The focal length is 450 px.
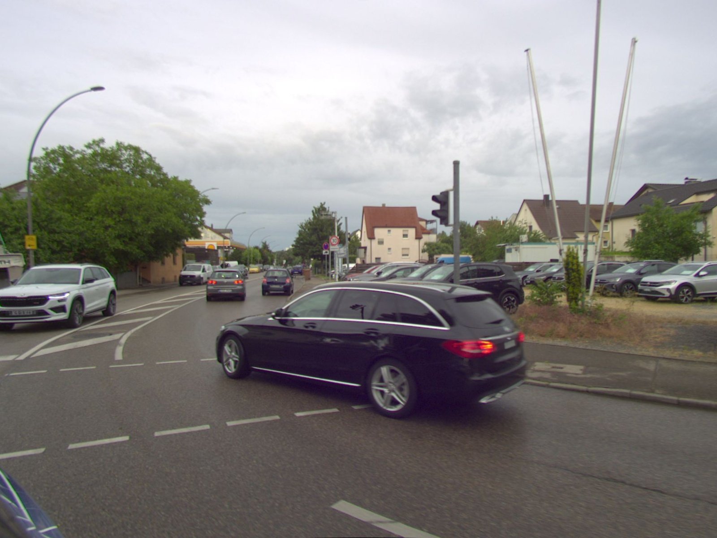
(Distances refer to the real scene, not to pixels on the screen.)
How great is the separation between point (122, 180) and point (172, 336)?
25.7 meters

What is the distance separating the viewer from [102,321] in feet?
44.7

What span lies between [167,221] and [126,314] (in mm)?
16287

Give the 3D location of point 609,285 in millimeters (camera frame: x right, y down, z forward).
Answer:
(5359, 339, 9444)

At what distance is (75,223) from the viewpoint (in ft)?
92.0

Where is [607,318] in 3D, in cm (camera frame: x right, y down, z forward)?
(546, 106, 968)

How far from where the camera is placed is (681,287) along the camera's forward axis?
15907 mm

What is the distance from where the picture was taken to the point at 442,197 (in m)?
8.02

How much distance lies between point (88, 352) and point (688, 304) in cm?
1812

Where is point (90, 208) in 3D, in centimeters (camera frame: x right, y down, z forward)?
(-1858, -407, 3135)

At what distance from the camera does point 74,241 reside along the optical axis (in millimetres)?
26955

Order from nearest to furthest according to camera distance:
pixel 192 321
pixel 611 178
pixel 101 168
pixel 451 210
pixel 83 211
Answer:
1. pixel 451 210
2. pixel 611 178
3. pixel 192 321
4. pixel 83 211
5. pixel 101 168

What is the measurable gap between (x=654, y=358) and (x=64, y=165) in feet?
115

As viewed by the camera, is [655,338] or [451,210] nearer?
[451,210]

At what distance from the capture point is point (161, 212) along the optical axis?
1330 inches

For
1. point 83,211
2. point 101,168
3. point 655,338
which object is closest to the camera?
point 655,338

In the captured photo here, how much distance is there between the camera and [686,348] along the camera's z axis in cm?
779

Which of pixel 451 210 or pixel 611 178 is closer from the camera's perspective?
pixel 451 210

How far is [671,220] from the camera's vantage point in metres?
32.2

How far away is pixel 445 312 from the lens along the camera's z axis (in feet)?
15.7

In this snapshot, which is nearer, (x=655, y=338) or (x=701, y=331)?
(x=655, y=338)

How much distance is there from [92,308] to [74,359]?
545 cm

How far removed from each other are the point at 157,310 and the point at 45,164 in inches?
789
